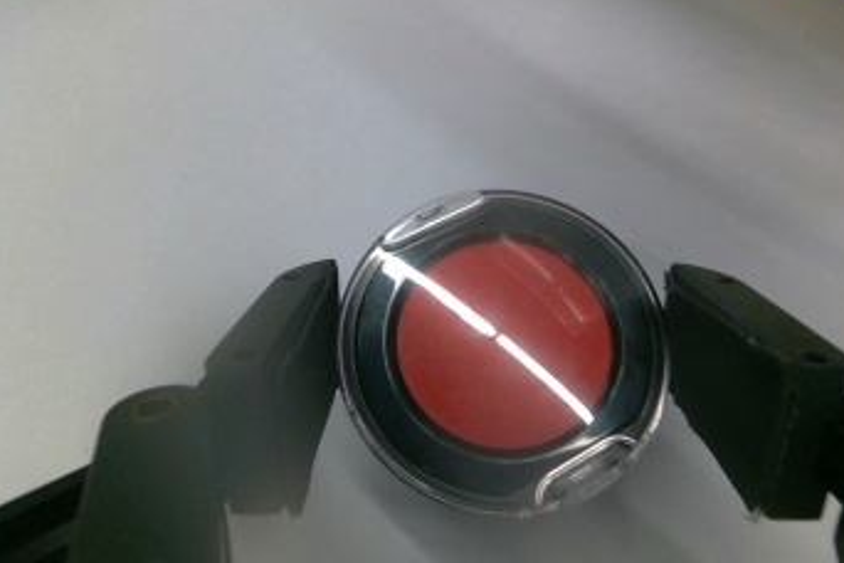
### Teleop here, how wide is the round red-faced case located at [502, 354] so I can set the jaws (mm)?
52

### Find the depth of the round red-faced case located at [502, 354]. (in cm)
8.2

